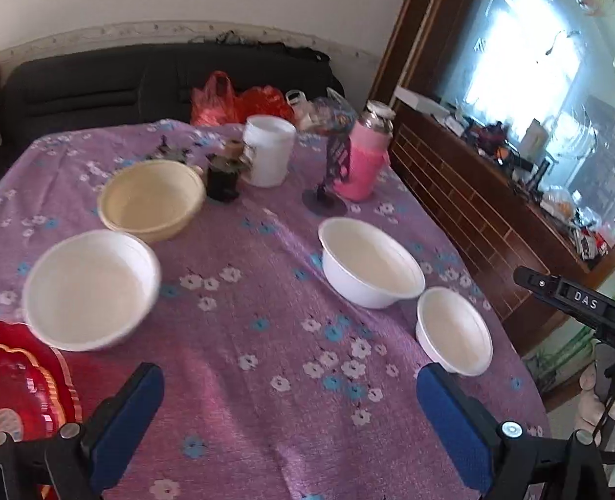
Q: From where this photo was taken, how far away is the spot at (187, 63)? Report lengths in centimetres.
A: 115.1 centimetres
Q: Along the viewing direction, how far away is the spot at (185, 475)? Report lengths in centimetres.
A: 18.2 centimetres
Q: Estimate the camera's range to the spot at (508, 325). Report lengths in centimetres.
A: 89.9 centimetres
Q: Estimate the camera's range to the spot at (544, 251). Report lengths in centimetres.
A: 76.3 centimetres
Q: Depth of the spot at (531, 257) from the viewer? Report lengths in centimetres.
A: 80.6 centimetres
Q: The spot at (219, 89) is how far from the camera? Report lengths in centimetres.
A: 100.7 centimetres
Q: Quick one: depth of the spot at (494, 202)? Report lengths in centimetres.
A: 91.7 centimetres
